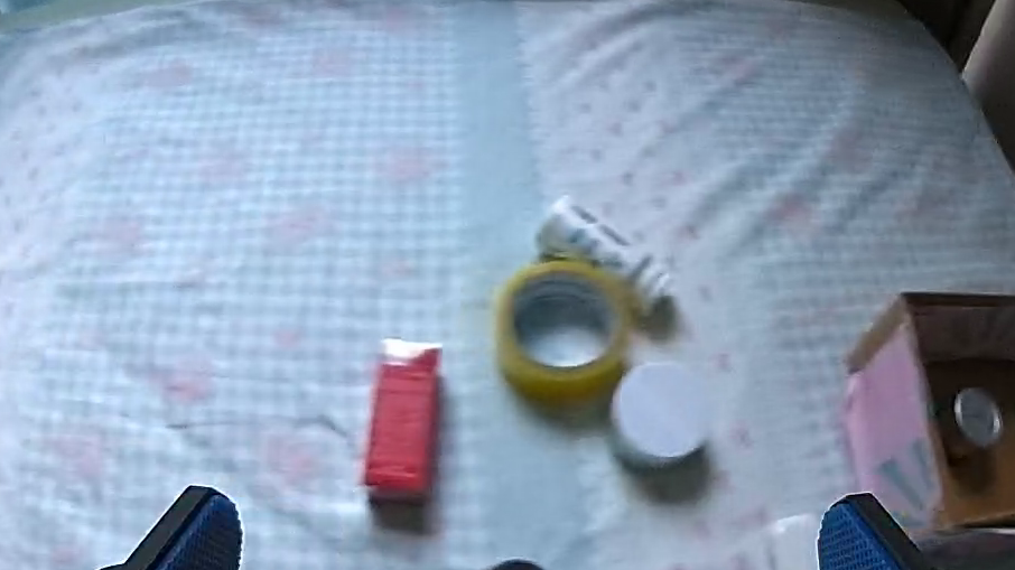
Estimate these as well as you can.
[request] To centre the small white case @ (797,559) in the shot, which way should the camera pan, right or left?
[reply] Right.
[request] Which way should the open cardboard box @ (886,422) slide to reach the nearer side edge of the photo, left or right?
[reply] Right.
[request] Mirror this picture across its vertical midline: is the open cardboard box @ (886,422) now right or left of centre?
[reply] Left.
